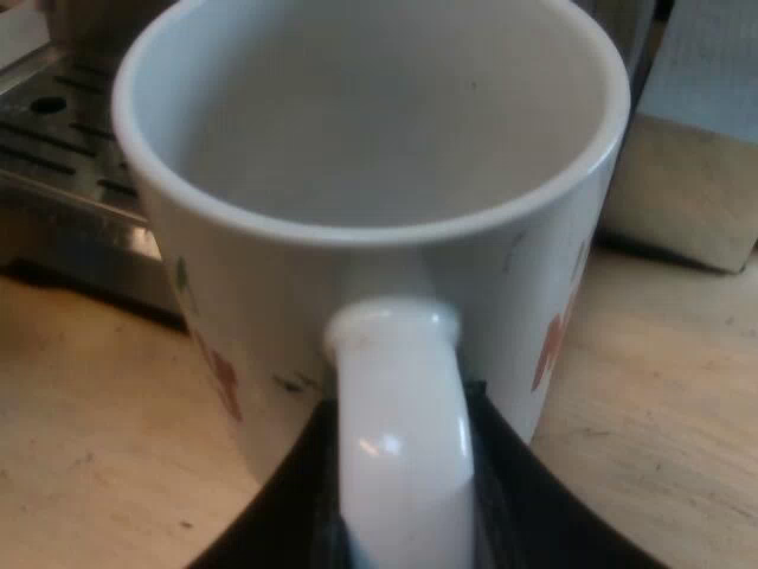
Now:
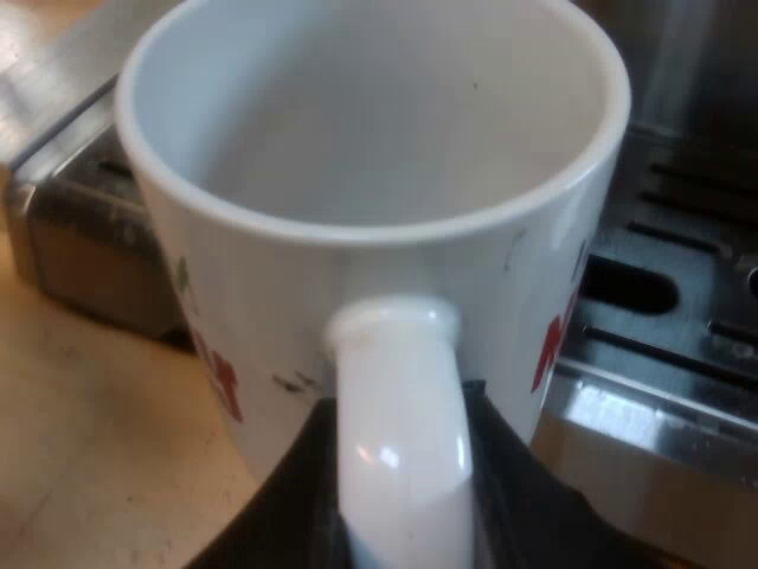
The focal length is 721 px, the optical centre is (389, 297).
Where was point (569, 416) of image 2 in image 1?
hidden
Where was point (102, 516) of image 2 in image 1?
out of view
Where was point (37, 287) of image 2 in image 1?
out of view
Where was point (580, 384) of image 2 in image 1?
hidden
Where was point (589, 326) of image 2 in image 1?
hidden
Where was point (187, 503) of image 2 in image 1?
[10, 405]
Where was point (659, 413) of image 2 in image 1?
hidden
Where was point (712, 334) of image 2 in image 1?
hidden
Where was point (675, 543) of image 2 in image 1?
hidden
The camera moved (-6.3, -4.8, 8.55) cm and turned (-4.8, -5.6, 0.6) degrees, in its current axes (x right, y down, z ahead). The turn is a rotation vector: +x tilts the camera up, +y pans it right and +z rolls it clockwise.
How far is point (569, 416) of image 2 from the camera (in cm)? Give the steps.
Same point in image 1: hidden, so can't triangulate
Estimated depth ≈ 19.7 cm
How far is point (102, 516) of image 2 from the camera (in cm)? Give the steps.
Same point in image 1: out of view, so can't triangulate
Estimated depth ≈ 24.3 cm
